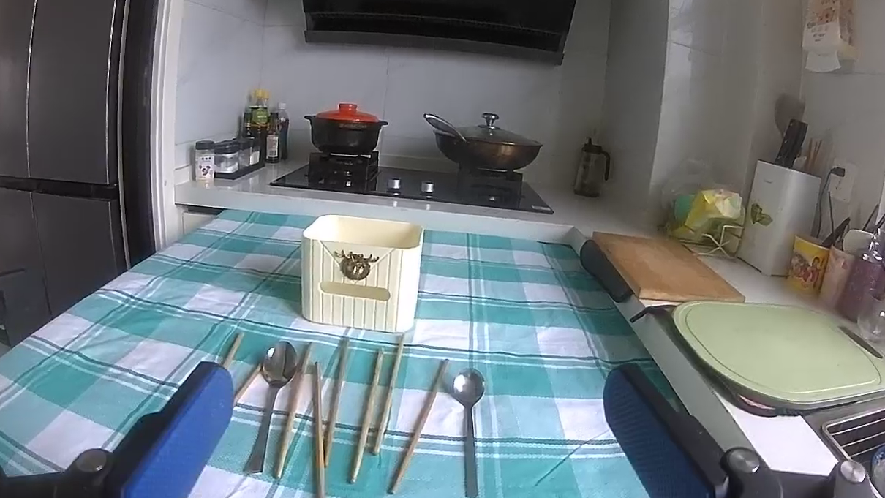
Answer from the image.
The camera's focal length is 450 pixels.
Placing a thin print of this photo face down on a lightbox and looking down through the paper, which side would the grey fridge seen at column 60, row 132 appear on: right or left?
Right.

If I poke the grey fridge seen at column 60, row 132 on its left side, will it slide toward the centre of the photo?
Yes.

